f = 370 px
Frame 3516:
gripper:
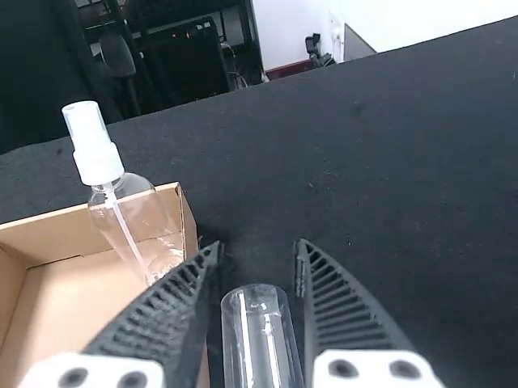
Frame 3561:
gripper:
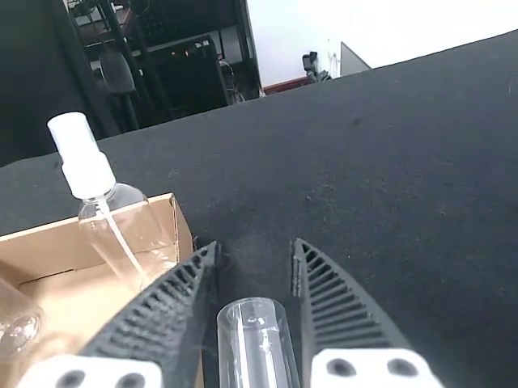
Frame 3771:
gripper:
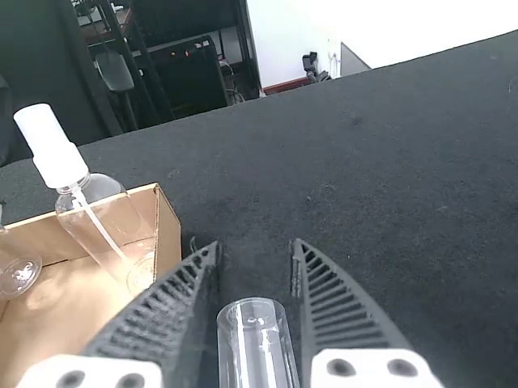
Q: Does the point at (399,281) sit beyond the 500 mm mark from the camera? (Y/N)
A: N.
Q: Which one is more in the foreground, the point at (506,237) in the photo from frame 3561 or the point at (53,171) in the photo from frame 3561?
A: The point at (506,237) in the photo from frame 3561.
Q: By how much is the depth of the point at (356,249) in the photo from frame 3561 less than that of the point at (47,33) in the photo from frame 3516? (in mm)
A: 386 mm.
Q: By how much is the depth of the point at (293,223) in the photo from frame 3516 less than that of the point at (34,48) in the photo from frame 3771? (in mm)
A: 346 mm.
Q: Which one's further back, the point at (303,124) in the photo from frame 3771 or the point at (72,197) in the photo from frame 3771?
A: The point at (303,124) in the photo from frame 3771.
